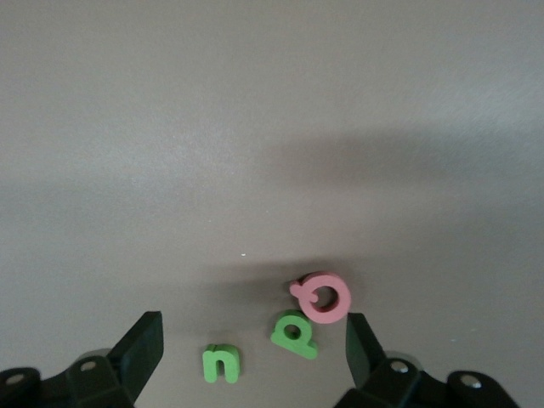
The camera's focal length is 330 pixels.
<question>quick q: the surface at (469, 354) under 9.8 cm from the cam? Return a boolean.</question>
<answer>false</answer>
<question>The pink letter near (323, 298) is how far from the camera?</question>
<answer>The camera is 21.6 cm from the pink letter near (323, 298).</answer>
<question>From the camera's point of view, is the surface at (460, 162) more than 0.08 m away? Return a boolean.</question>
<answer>true</answer>
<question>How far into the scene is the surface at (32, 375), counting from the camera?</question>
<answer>Somewhere near 10.0 cm.</answer>
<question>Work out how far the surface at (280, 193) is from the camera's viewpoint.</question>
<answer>Looks like 20.8 cm.</answer>
